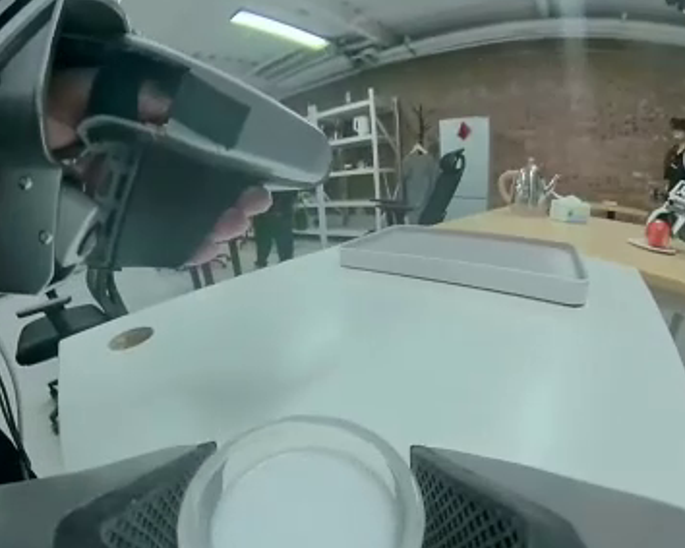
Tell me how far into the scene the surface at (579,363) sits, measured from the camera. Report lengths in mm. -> That's 222 millimetres.
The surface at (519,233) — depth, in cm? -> I'd say 79.8 centimetres.
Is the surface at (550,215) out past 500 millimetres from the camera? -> Yes.
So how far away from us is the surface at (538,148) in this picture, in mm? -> 2903 millimetres from the camera.
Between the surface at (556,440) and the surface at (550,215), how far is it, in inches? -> 49.1 inches or so.
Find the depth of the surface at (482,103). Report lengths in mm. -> Close to 3124 millimetres.
